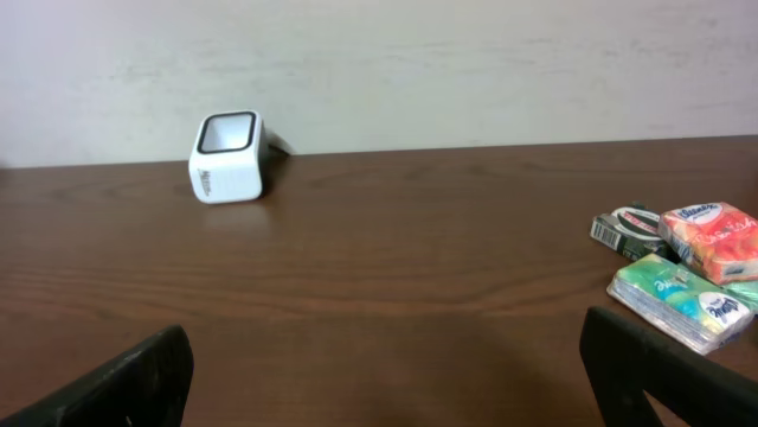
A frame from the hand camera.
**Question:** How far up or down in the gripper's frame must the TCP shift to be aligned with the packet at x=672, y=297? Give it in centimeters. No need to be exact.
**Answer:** 10 centimeters down.

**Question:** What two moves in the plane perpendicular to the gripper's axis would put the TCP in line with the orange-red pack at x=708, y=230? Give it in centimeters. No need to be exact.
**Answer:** 27 centimeters right, then 7 centimeters down.

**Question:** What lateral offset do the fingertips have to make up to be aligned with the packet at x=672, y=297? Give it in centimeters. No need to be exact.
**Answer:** 21 centimeters right.

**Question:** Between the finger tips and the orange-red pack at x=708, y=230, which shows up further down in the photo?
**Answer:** The finger tips.

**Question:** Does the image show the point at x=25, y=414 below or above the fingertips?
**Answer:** Below.

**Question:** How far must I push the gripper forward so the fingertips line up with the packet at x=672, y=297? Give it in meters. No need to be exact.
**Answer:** 0.16 meters.

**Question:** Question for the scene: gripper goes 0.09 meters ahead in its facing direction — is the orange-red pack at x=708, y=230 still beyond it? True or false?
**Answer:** True.

